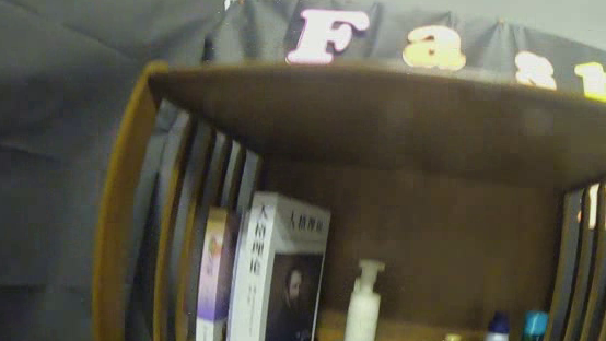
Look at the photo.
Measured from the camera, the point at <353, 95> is 319 millimetres away.
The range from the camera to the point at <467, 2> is 1640 millimetres.
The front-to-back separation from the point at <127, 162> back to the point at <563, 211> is 138 millimetres.
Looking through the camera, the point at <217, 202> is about 495 millimetres away.
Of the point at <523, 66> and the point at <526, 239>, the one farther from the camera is the point at <523, 66>.
